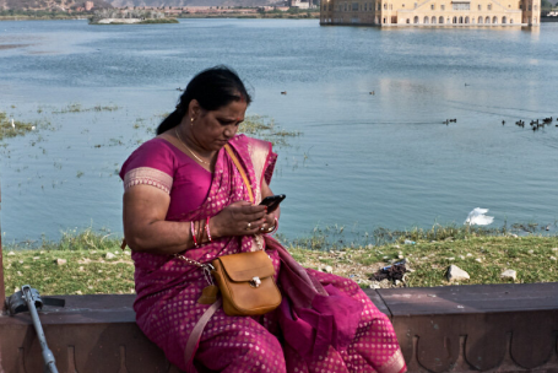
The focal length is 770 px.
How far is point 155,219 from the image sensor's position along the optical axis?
8.12 feet

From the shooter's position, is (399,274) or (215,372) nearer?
(215,372)

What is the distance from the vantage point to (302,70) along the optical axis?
3510cm

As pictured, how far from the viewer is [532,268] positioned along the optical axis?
18.8ft

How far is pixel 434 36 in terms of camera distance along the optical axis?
72.5 meters

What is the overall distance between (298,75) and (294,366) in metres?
30.3

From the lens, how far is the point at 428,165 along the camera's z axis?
45.5ft

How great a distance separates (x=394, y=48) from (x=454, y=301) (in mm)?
52606

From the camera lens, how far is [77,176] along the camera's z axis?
39.1 feet

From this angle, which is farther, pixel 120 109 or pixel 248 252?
pixel 120 109

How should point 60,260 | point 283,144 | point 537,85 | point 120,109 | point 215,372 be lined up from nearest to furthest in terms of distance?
point 215,372 < point 60,260 < point 283,144 < point 120,109 < point 537,85

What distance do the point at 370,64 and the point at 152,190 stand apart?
38.1 meters

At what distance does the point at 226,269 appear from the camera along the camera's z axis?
2415 millimetres

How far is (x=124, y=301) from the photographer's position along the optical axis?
2917 mm

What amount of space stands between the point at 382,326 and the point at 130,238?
874 millimetres

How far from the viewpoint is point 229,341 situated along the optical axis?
232 centimetres

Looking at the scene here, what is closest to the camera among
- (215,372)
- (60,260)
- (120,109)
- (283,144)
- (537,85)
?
(215,372)

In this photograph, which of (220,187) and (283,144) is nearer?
(220,187)

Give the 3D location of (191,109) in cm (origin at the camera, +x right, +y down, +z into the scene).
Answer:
(-29, -26, 262)

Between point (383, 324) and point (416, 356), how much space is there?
28cm

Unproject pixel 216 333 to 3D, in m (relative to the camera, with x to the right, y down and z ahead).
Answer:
(-0.19, 0.45, 2.34)

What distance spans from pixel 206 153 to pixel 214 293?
0.52 m

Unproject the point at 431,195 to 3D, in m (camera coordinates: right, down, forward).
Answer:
(2.29, 0.14, 11.55)
